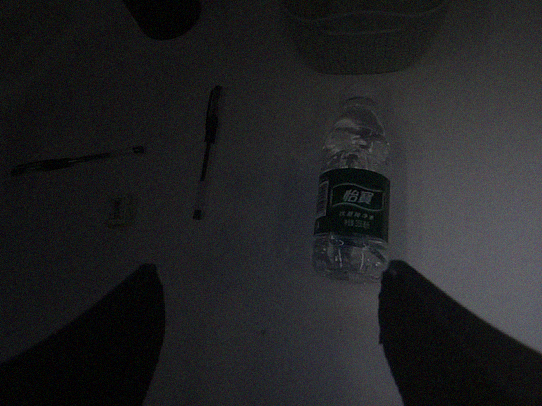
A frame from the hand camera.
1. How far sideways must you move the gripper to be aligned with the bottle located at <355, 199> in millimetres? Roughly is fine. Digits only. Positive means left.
-71
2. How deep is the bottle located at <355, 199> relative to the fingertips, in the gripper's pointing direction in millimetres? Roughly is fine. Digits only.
188
